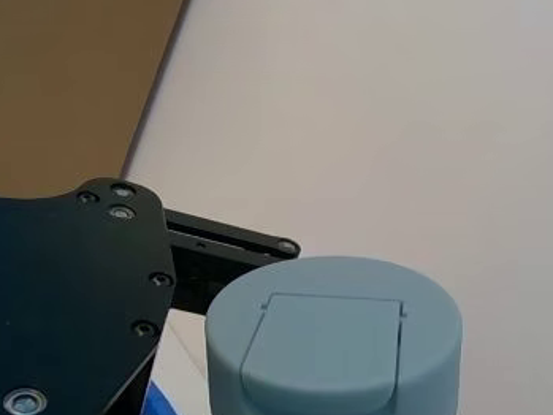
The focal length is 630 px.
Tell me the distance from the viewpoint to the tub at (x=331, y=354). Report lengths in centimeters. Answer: The depth is 9.9 cm.
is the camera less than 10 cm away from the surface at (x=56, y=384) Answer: yes
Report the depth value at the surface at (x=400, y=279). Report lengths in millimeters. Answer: The depth is 118 mm.
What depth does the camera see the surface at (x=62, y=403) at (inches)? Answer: 3.2 in, roughly.
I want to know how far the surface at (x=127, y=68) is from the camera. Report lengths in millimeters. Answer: I'd estimate 748 mm.
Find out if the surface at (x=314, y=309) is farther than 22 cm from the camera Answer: no
